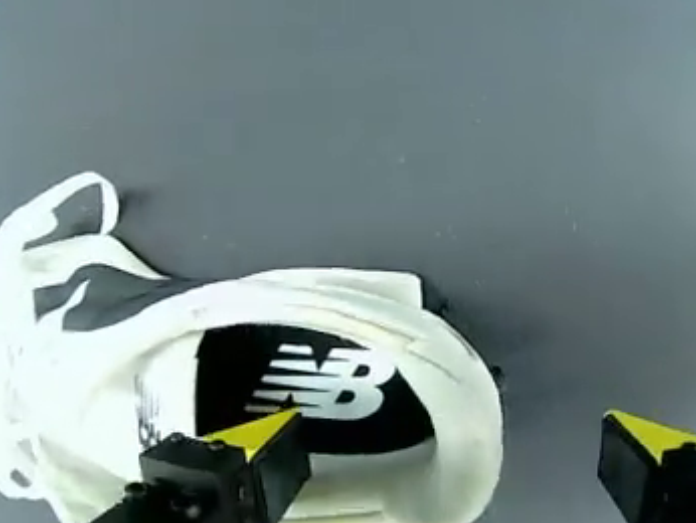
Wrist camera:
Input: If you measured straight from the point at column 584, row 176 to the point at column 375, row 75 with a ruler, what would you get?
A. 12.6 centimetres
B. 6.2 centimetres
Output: A
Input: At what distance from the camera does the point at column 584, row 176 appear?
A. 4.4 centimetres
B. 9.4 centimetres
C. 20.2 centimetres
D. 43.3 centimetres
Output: C
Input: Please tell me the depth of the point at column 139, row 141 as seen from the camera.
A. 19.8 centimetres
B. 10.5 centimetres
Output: A
